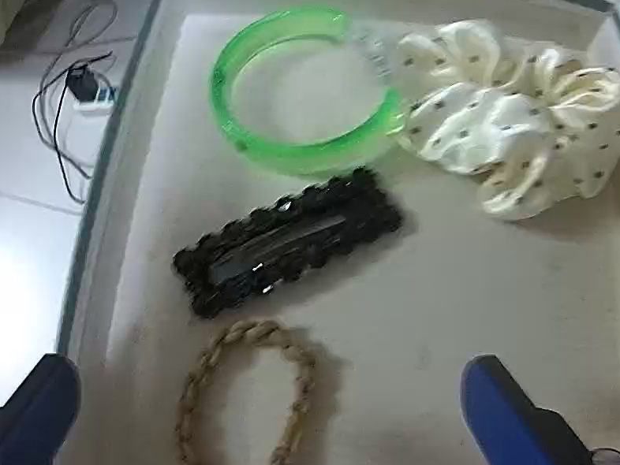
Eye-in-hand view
**which way does the black hair clip need to move to get to the cream scrunchie? left or right?
[1] left
[2] right**
[2]

**Is the width of the black hair clip larger than 5 centimetres?
[1] No
[2] Yes**
[1]

**The cream scrunchie won't move. To reach it, does the black hair clip go up or down in the image?
[1] down
[2] up**
[2]

